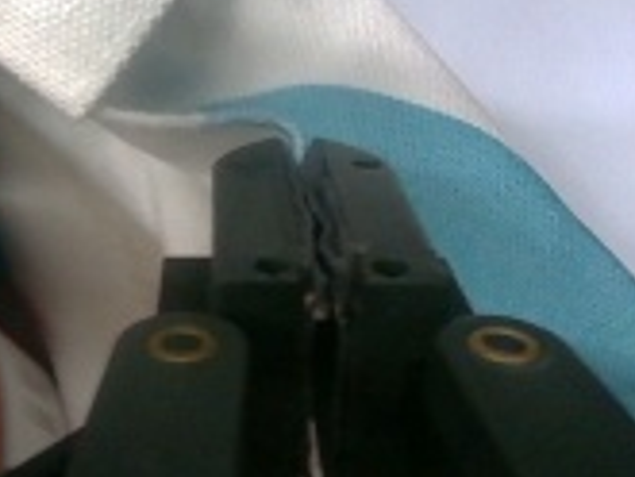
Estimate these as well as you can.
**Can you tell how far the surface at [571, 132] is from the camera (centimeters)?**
17.8

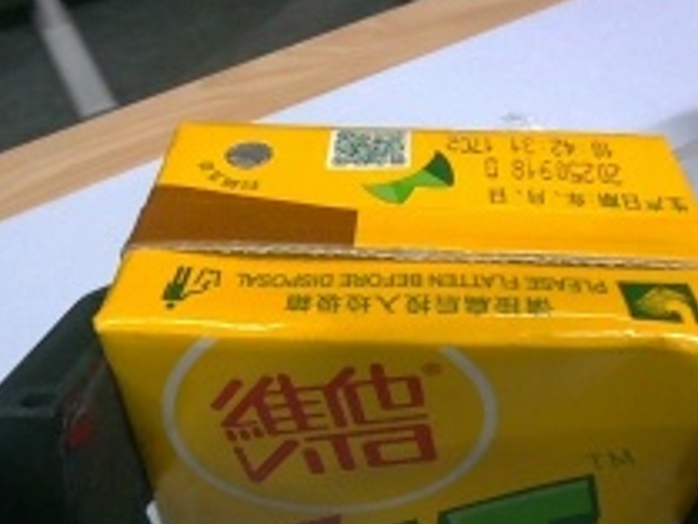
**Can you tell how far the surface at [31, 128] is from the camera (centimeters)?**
141.0

